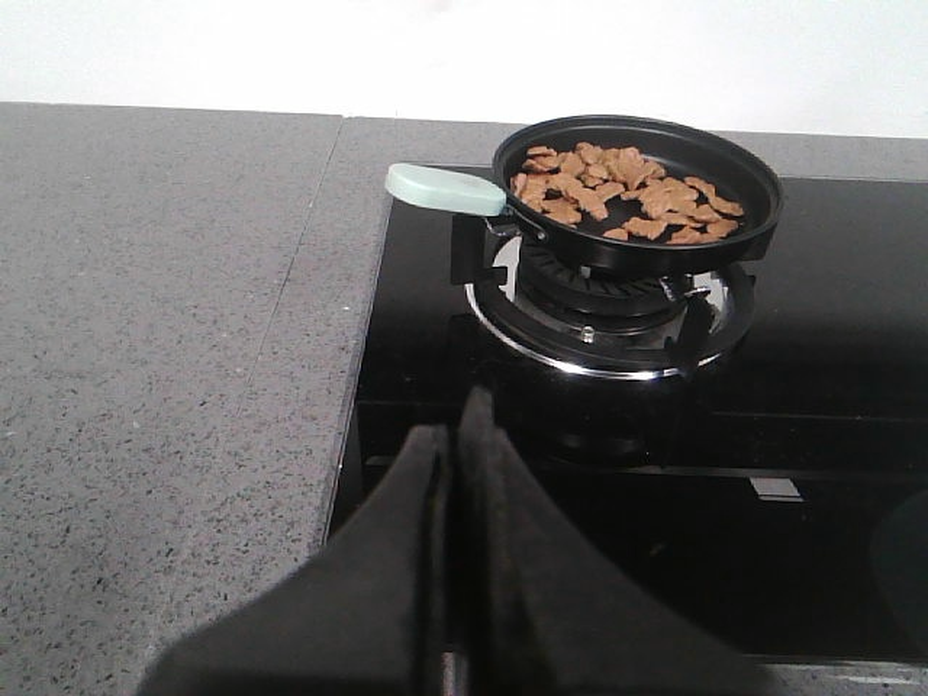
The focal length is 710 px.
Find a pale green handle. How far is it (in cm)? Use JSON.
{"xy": [427, 187], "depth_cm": 32.2}
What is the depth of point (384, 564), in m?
0.076
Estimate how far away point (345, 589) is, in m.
0.069
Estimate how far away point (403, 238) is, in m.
0.511
